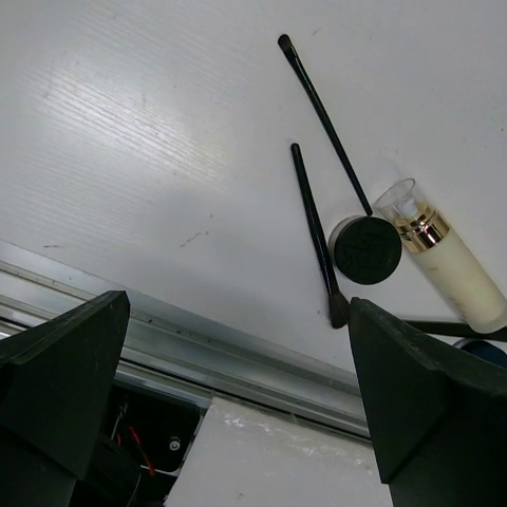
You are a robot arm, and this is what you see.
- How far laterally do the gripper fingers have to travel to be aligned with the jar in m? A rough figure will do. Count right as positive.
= 0.11
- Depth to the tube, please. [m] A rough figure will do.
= 0.38
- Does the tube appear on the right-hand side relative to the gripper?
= Yes
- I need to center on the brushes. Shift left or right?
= right
